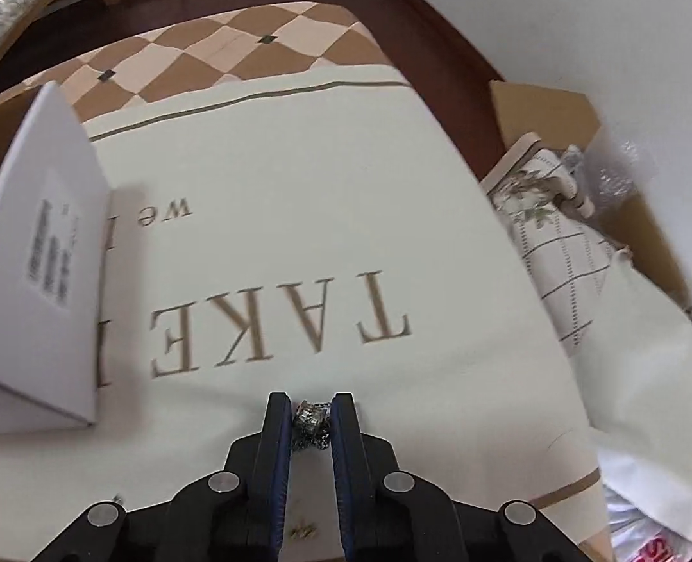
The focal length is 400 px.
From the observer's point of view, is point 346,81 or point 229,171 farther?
point 346,81

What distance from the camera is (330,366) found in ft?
0.443

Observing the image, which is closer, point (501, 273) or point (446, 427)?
point (446, 427)

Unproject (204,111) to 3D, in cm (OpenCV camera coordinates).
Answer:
(-7.8, -9.7, 19.9)

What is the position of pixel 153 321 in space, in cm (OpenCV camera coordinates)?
(-7.3, 1.5, 13.8)

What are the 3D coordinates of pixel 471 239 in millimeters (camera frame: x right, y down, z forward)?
(55, -18, 165)

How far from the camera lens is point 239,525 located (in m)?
0.062

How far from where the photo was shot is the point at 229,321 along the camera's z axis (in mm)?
141

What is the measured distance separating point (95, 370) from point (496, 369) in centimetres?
15.2

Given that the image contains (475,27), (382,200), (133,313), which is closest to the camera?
(133,313)

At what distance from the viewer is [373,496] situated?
7.0 cm

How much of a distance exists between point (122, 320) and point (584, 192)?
67.0 centimetres

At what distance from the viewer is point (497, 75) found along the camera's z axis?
34.98 inches

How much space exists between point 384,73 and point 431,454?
8.37 inches

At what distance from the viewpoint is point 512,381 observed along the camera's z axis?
136mm

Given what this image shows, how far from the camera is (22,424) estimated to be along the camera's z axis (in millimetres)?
98

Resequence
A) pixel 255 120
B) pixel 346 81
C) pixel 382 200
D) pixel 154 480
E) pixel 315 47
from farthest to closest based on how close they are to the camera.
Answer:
pixel 315 47 > pixel 346 81 > pixel 255 120 > pixel 382 200 > pixel 154 480

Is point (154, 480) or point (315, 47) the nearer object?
point (154, 480)

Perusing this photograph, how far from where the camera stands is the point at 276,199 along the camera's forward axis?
16.9 centimetres

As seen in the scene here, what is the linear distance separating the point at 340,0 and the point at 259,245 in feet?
4.980

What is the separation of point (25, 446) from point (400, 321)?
0.521 ft

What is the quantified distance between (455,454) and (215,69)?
0.250 meters

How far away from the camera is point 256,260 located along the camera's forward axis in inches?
6.04
